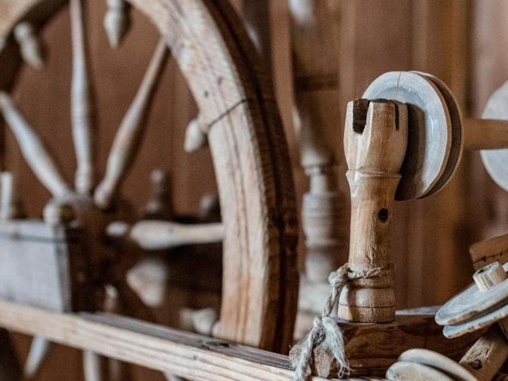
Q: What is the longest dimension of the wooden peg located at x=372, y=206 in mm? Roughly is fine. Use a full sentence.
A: The length of the wooden peg located at x=372, y=206 is about 126 mm.
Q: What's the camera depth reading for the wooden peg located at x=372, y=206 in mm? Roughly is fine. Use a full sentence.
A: The distance from the camera to the wooden peg located at x=372, y=206 comes out to 842 mm.
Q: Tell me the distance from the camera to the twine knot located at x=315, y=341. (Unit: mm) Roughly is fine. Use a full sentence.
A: Relative to the camera, the twine knot located at x=315, y=341 sits at a depth of 835 mm.
